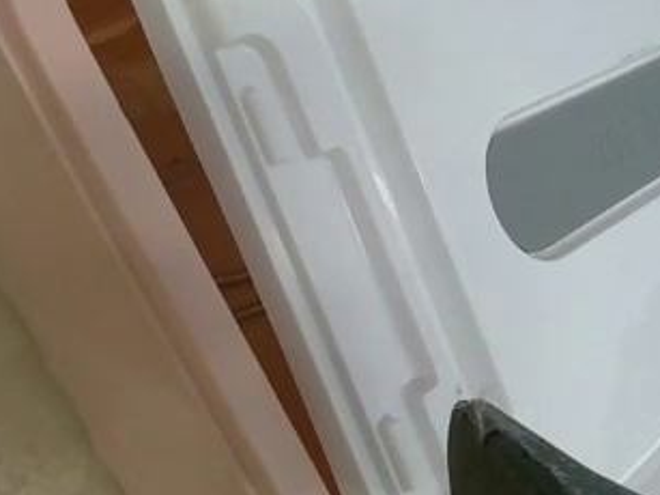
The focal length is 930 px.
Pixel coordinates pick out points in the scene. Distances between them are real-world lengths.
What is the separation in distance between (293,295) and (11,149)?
0.288ft

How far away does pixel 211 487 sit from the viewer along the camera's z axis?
22.6 cm

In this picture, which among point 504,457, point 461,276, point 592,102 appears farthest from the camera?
point 592,102

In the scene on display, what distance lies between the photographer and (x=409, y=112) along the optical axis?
20.9 centimetres

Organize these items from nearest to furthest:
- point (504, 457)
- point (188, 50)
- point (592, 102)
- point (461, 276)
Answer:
point (504, 457) → point (188, 50) → point (461, 276) → point (592, 102)

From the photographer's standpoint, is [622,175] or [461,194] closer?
[461,194]

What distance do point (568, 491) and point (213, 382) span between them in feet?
0.315

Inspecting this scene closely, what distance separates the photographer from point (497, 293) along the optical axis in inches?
8.52

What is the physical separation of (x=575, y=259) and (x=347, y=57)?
0.267 ft

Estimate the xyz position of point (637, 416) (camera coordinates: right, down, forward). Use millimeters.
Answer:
(78, 43, 242)

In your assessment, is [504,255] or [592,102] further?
[592,102]

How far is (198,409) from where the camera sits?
203mm

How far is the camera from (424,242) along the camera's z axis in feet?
0.670

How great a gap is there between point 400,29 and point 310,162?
0.144 ft

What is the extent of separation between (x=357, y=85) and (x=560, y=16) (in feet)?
0.264

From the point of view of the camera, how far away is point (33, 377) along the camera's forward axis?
0.308 m

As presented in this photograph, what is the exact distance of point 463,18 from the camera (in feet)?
0.745

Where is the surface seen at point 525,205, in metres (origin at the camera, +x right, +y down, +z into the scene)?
(0.047, -0.010, 0.230)

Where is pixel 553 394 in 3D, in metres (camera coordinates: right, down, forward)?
(0.052, 0.035, 0.222)

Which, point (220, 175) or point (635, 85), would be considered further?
point (635, 85)

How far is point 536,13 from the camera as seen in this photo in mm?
246

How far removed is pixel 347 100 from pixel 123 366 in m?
0.091

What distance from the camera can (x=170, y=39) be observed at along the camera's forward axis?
180mm
